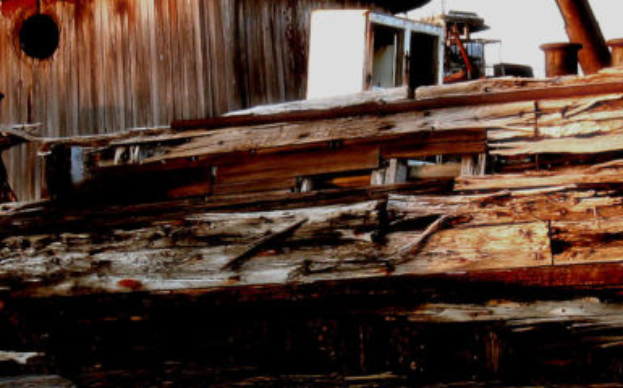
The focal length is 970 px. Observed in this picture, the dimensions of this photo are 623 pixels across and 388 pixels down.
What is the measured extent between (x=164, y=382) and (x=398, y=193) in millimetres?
1894

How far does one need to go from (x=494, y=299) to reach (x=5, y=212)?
3.74m

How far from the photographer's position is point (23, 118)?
33.9ft

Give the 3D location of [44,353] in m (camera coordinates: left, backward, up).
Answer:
(1.78, -6.51, -1.06)

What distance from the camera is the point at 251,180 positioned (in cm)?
664

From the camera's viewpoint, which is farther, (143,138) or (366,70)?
(366,70)

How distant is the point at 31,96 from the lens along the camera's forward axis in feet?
33.8

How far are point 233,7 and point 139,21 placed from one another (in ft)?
3.15

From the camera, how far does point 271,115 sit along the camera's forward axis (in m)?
6.72

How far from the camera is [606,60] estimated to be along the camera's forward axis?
819 cm

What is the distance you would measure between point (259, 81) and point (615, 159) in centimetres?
487

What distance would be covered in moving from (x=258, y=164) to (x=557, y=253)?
7.22 ft

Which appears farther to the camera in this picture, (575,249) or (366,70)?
(366,70)

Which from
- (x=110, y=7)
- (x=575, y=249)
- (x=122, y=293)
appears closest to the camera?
(x=575, y=249)

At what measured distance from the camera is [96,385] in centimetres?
627

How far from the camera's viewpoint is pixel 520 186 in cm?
566

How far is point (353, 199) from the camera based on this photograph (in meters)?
6.07

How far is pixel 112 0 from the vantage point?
9.75 meters

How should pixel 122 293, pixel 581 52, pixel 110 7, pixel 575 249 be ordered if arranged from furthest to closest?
pixel 110 7
pixel 581 52
pixel 122 293
pixel 575 249

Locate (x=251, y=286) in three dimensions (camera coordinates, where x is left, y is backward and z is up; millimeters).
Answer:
(371, -6019, -577)

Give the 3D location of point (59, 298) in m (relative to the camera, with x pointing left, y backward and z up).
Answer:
(1.70, -6.57, -0.70)

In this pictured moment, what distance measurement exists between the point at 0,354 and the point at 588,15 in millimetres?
5345

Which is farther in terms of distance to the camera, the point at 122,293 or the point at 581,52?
the point at 581,52
